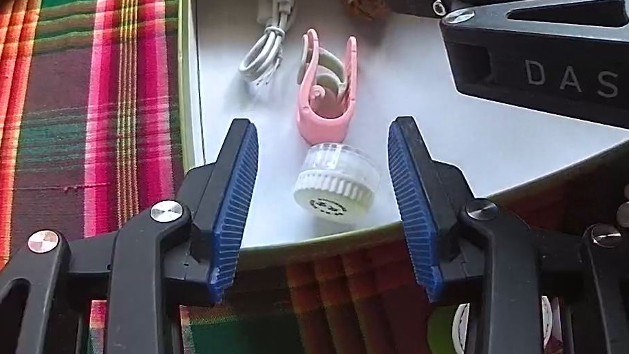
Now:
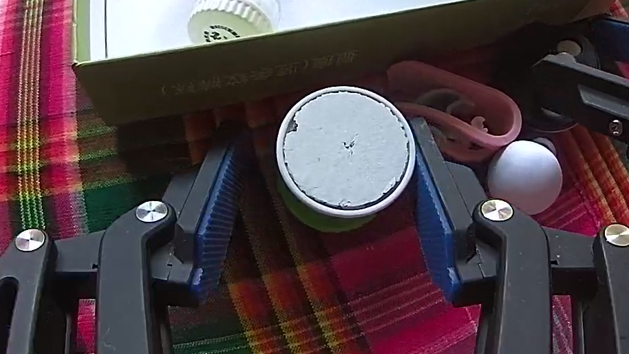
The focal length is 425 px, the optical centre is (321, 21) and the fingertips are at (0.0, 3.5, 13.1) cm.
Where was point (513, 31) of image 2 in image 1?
[586, 172]
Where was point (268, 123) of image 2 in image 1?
[363, 271]
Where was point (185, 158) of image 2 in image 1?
[286, 302]
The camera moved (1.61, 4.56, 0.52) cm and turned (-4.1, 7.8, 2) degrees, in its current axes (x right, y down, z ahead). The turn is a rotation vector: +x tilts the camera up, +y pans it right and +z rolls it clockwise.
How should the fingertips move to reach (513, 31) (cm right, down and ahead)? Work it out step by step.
In image 1: (586, 172)
Lens distortion: too large to triangulate
Depth: about 16.0 cm
Right of the camera: about 7.8 cm
Down from the camera: about 0.4 cm
From the fingertips = (right, down, depth) - fingertips = (7.8, 0.4, 16.0) - (0.0, 3.5, 13.1) = (7.8, -3.1, 2.9) cm
Between the fingers? no
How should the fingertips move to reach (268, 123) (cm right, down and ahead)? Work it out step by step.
In image 1: (363, 271)
Lens distortion: too large to triangulate
Depth: about 13.3 cm
Right of the camera = (x - centre x) * depth / focal length = (268 - 321) * 13.3 / 425 = -1.7 cm
Down from the camera = (y - centre y) * depth / focal length = (123 - 21) * 13.3 / 425 = 3.2 cm
From the fingertips = (right, down, depth) - fingertips = (-1.7, 3.2, 13.3) - (0.0, 3.5, 13.1) = (-1.7, -0.3, 0.2) cm
Between the fingers? yes
